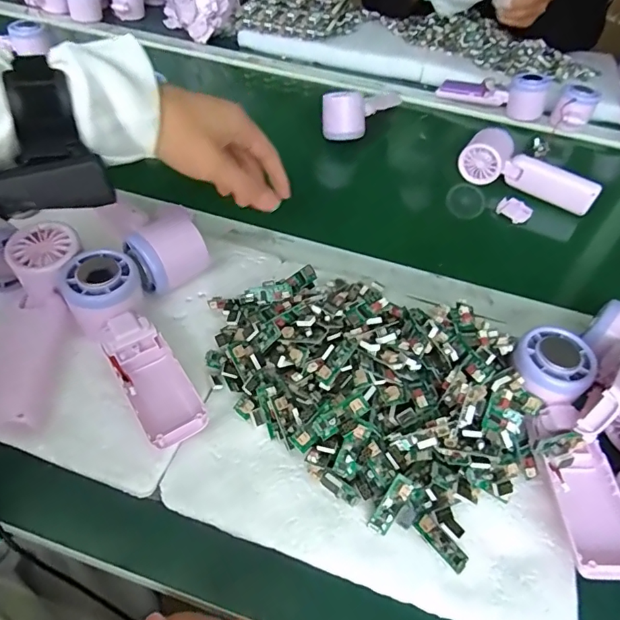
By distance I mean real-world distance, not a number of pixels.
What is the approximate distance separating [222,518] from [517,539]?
194 millimetres

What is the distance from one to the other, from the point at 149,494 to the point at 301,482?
4.02 inches

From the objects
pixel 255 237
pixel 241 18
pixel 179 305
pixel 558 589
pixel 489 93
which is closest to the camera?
pixel 558 589

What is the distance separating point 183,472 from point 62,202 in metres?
0.200

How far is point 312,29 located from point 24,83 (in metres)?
0.651

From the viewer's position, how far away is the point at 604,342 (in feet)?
1.274

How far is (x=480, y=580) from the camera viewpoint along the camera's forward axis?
291mm

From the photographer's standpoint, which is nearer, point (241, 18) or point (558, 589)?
point (558, 589)

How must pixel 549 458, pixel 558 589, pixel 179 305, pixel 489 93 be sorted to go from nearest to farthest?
pixel 558 589
pixel 549 458
pixel 179 305
pixel 489 93

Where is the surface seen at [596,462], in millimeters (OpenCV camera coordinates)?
(197, 105, 326)

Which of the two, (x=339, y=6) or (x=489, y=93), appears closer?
(x=489, y=93)

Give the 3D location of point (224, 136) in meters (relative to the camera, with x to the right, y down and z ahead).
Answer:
(-0.064, -0.130, 0.354)

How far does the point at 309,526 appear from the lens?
1.003 feet

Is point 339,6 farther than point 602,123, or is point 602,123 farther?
point 339,6

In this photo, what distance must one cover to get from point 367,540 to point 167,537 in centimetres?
19.4

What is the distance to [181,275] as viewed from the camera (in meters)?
0.416

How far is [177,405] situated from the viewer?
1.083 feet

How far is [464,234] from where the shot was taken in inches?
33.37

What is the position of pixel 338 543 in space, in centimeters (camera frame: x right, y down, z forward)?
(1.8, 14.8, 30.2)

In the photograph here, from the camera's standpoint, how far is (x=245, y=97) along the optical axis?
948 mm

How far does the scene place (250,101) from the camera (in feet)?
3.143

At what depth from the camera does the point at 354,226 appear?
0.820m

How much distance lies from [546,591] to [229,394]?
0.802ft
